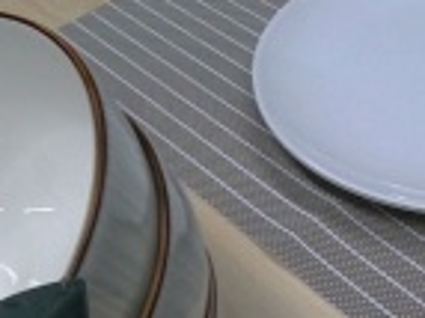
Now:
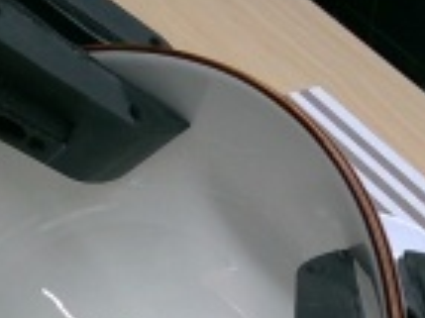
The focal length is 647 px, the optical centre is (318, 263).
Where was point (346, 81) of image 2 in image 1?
out of view
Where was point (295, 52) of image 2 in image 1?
out of view
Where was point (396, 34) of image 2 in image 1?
out of view
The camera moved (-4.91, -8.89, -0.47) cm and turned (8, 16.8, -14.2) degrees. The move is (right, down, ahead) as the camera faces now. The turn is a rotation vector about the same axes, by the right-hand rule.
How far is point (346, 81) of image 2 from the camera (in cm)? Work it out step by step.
In image 1: out of view, so can't triangulate
Depth ≈ 55.3 cm
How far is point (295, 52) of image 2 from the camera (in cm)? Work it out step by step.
In image 1: out of view, so can't triangulate
Depth ≈ 55.7 cm
